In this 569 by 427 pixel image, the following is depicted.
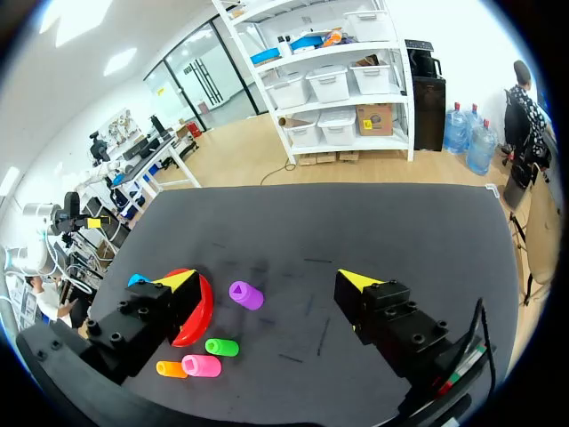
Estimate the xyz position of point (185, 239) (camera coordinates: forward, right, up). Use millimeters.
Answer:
(459, -236, -86)

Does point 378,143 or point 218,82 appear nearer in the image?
point 378,143

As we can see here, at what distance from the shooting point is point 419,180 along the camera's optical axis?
104.8 cm

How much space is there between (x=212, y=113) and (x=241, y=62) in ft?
4.306

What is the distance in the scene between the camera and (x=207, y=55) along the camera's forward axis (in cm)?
237.0

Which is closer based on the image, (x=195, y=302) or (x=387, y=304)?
(x=387, y=304)

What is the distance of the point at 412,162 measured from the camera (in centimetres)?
116.6

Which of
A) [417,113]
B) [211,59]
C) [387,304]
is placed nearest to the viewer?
[387,304]

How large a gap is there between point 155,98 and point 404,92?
14.294 feet

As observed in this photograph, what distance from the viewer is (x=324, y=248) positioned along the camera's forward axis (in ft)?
0.997

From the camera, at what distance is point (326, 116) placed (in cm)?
136.8

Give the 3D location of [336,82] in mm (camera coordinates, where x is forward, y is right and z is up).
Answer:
(993, 414, 829)

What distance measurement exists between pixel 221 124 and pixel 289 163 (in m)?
2.567

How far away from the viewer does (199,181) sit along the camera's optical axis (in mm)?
2295

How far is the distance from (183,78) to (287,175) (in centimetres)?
316.9

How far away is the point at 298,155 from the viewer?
1.796m

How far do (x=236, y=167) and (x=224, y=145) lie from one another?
890 mm

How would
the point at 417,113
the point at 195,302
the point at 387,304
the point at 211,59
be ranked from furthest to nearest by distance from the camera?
the point at 211,59 → the point at 417,113 → the point at 195,302 → the point at 387,304

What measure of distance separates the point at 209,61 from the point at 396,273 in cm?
376.6

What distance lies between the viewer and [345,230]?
31.0cm

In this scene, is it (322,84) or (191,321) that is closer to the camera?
(191,321)

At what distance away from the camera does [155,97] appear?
2.971m

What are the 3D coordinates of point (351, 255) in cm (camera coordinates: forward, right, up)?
(27.6, 12.4, -7.7)
